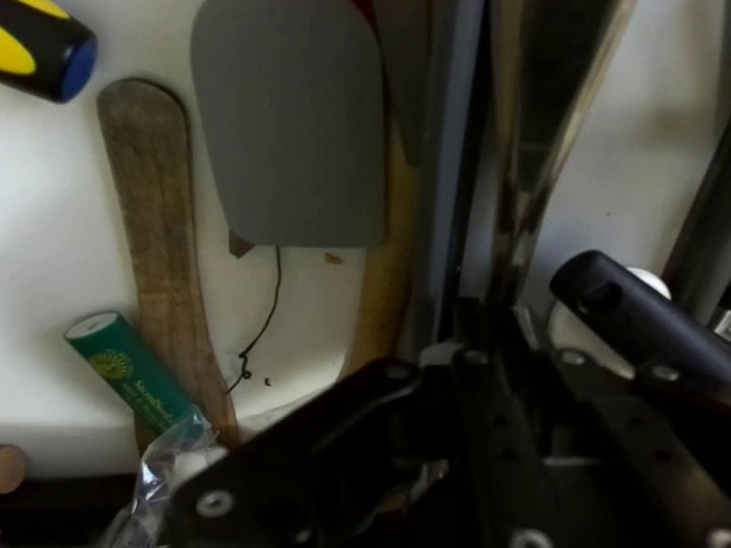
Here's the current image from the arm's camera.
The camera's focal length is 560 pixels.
What's the range from the camera to the green tube at (132,372) in cm?
=> 22.3
What's the range from the camera to the wooden stick at (151,197) in cm?
=> 19.0
What's the range from the camera to the silvery metal utensil at (559,98) in cm?
=> 10.7
What's the range from the camera to the grey spatula at (293,122) in cm?
=> 16.5
What's the range from the camera to the black handle at (665,319) in cm?
=> 18.7
